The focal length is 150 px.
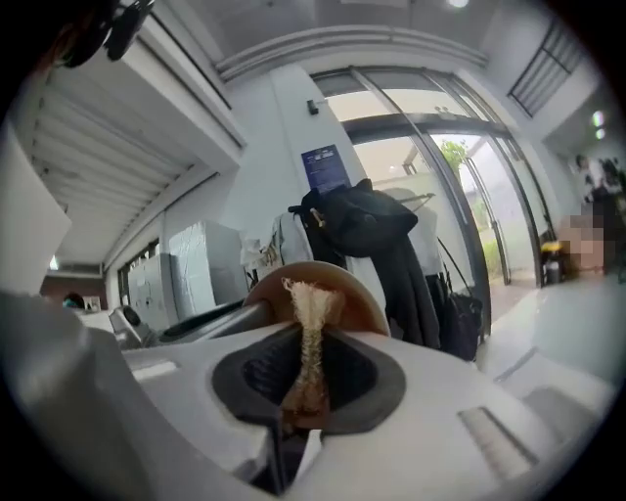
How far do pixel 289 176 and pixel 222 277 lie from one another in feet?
3.047

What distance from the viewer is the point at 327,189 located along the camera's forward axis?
3.505 feet

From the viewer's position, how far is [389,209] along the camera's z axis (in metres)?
0.559

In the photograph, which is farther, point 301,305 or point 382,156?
point 382,156

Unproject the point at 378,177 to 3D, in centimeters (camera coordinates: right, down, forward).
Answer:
(72.8, -82.6, 150.5)

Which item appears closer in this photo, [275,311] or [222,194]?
[275,311]

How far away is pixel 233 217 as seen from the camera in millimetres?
1202

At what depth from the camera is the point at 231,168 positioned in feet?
4.175

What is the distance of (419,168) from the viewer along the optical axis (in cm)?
150.5

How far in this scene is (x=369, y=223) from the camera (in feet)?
1.650

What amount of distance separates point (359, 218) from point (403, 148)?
1876 millimetres

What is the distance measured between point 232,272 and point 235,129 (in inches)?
53.70

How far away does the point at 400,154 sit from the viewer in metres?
1.527

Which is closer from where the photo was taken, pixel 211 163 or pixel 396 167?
pixel 211 163

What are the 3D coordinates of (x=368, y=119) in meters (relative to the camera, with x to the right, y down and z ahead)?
(0.674, -1.625, 1.419)

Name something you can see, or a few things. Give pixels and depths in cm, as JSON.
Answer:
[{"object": "straw-coloured fibre scrubber", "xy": [310, 317], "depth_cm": 9.8}]

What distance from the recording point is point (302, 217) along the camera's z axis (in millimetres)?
804

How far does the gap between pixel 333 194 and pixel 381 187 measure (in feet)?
3.216
